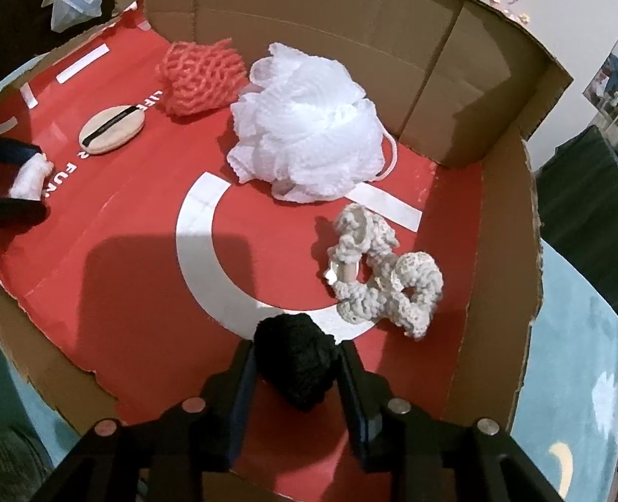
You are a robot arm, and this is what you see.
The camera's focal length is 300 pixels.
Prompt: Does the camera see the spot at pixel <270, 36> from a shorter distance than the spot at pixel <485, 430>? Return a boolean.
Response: False

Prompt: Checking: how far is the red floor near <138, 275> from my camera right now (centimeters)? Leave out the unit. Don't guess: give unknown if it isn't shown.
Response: 13.7

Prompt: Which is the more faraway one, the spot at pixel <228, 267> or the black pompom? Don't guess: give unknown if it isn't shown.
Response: spot at pixel <228, 267>

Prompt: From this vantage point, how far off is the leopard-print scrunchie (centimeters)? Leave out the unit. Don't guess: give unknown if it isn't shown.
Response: unknown

